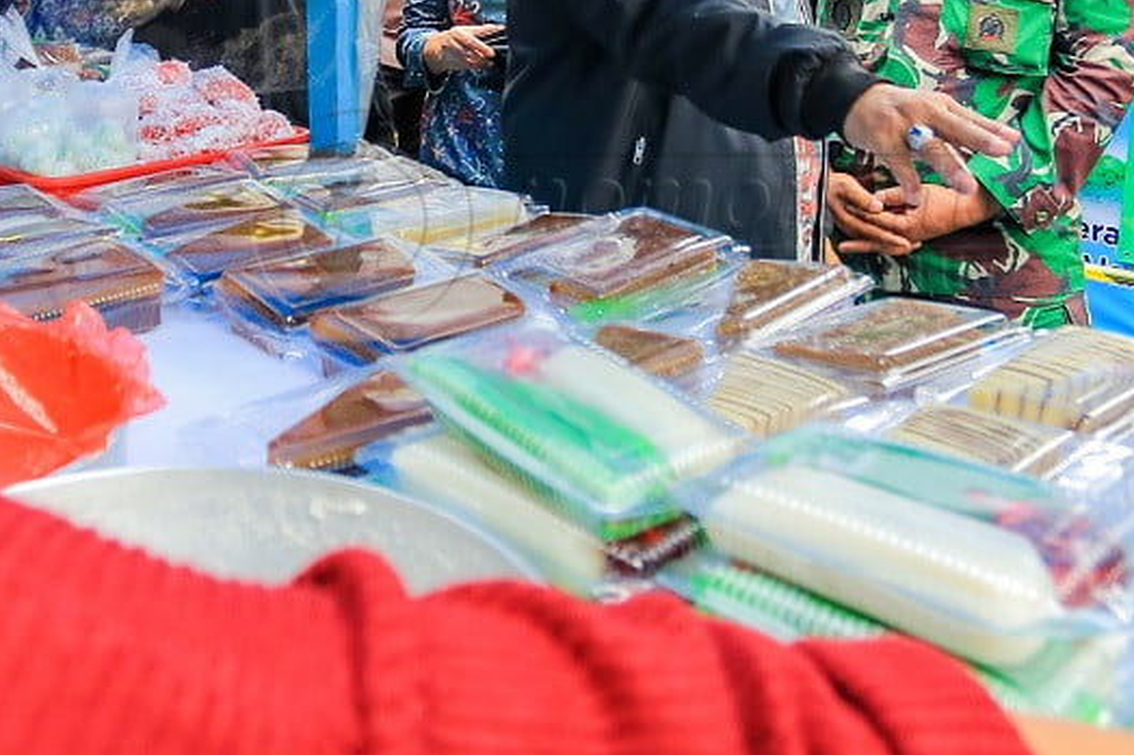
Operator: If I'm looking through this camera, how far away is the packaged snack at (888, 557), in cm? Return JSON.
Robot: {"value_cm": 75.5}
